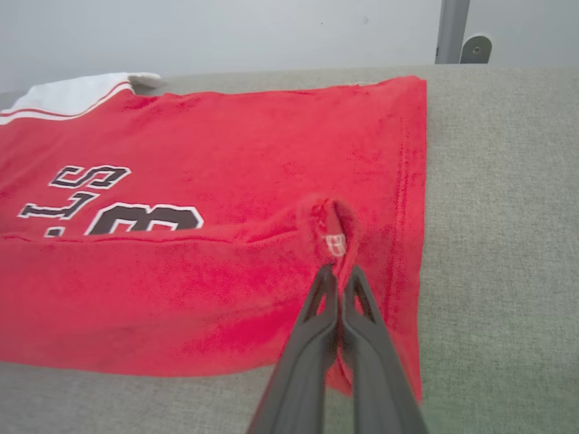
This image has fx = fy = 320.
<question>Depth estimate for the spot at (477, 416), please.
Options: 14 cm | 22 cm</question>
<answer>14 cm</answer>
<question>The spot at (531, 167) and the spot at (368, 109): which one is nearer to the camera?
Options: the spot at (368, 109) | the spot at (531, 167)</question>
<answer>the spot at (531, 167)</answer>
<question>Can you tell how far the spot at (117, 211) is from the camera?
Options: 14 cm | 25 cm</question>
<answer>25 cm</answer>
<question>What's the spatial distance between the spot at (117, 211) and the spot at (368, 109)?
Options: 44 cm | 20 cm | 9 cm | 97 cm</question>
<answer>20 cm</answer>
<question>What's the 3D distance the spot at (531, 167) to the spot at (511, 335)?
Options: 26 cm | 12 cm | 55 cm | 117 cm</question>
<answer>12 cm</answer>
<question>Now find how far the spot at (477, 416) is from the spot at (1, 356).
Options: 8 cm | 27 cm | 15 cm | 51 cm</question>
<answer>27 cm</answer>
